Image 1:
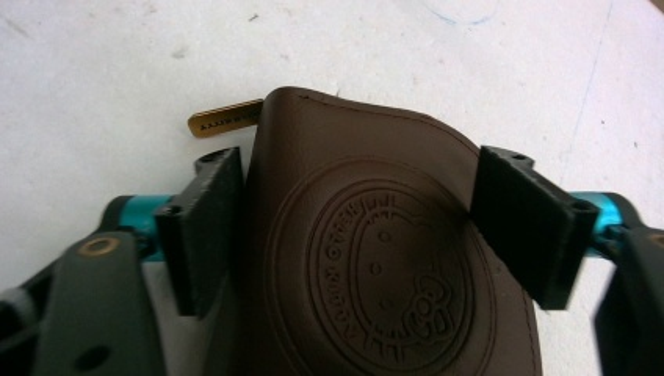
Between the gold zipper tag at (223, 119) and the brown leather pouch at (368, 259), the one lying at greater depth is the gold zipper tag.
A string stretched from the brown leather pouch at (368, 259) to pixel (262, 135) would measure 43 millimetres.
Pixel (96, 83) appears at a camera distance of 99 millimetres.
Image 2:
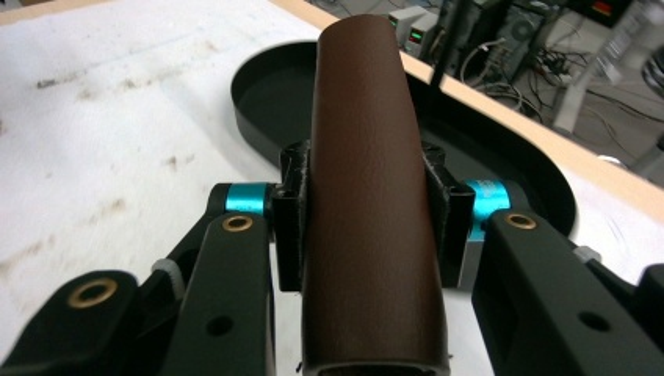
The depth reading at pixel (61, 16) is 402 millimetres.
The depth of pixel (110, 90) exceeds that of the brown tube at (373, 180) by 229 millimetres.
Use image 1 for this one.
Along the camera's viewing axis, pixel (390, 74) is 142 millimetres out.
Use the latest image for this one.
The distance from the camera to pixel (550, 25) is 1422 millimetres.
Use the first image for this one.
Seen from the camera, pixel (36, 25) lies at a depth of 98 millimetres.
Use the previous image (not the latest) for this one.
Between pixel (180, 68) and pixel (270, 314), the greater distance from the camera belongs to pixel (180, 68).
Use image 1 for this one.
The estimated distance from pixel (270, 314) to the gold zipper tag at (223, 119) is 64 millimetres.
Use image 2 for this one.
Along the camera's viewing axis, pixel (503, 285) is 68 millimetres out.
